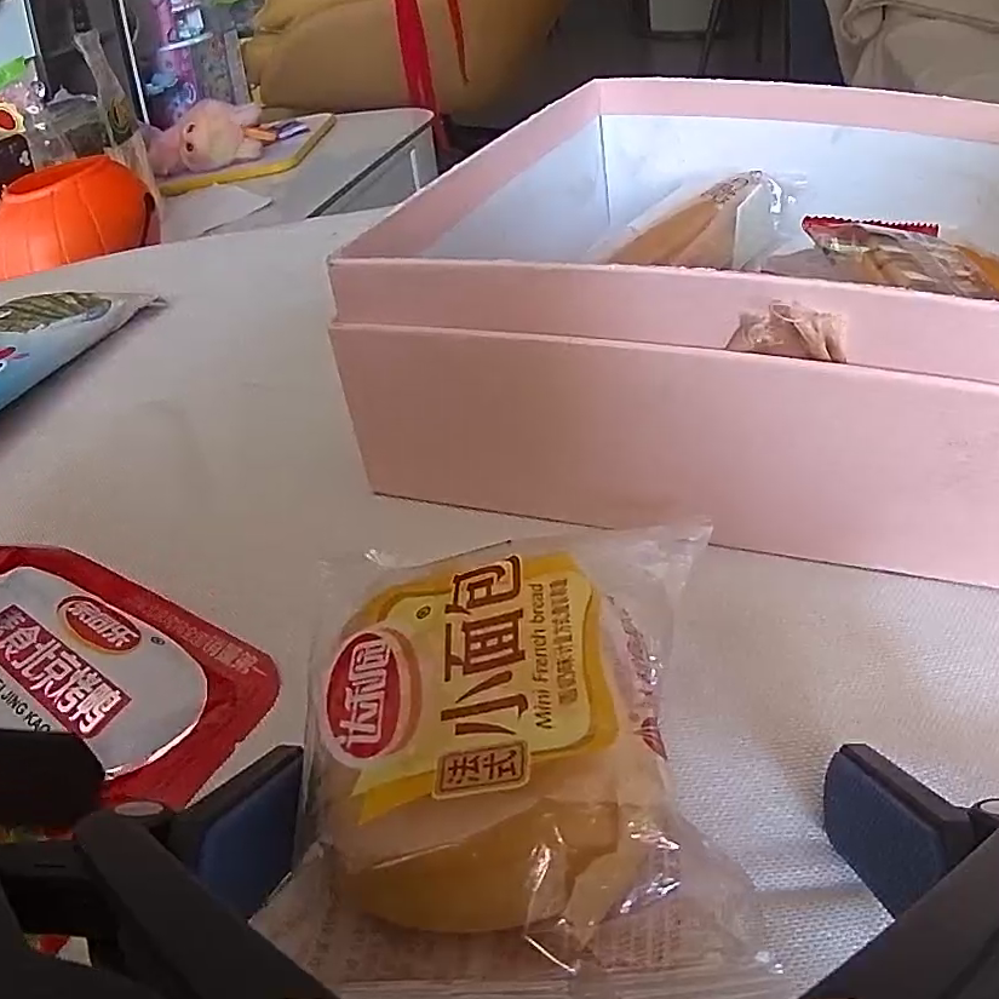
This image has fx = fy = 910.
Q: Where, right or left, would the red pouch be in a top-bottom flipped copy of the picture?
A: left
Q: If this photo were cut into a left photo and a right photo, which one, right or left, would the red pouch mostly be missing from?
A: right
